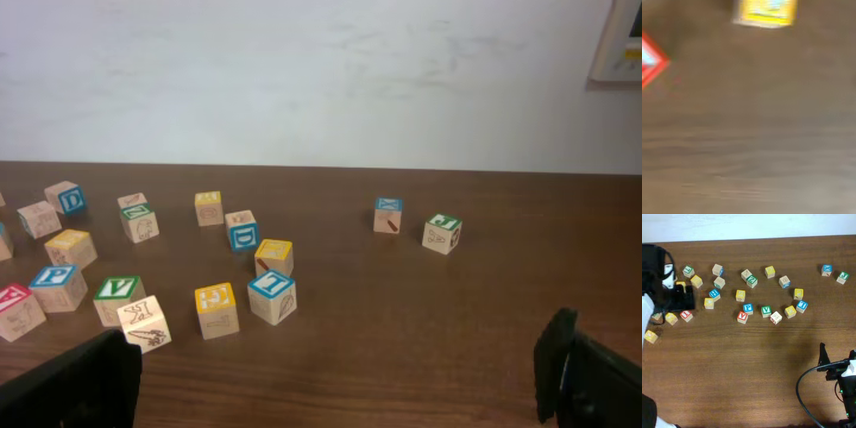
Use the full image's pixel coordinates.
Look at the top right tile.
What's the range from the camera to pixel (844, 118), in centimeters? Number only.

31.0

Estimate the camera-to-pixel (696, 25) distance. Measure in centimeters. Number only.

27.5

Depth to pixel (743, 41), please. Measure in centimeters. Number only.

28.5

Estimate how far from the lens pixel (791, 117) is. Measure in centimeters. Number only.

30.0

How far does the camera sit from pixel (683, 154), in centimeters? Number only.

28.4

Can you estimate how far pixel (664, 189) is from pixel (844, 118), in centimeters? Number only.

14.2

